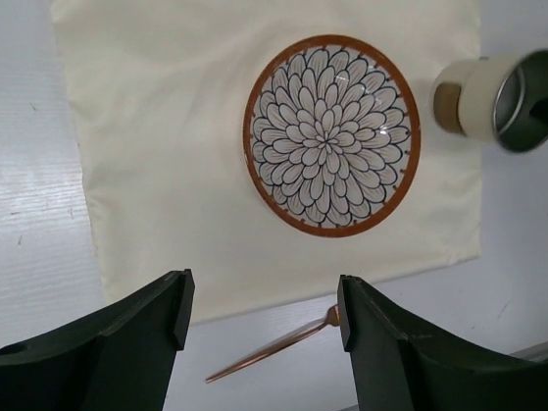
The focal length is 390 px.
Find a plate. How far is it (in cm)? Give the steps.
Location: (331, 122)
Opposite edges: (331, 35), (331, 236)
Span in pixels = 236 - 35 = 201 px
Real span ≈ 20.5 cm
Distance = focal length · real span / span in pixels = 390 · 20.5 / 201 = 39.8 cm
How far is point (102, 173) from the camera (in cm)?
36.1
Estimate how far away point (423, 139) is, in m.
0.467
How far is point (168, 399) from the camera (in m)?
0.415
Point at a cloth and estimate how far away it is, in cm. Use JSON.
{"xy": [162, 73], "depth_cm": 36.4}
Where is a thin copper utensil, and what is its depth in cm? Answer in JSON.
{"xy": [303, 333], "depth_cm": 45.6}
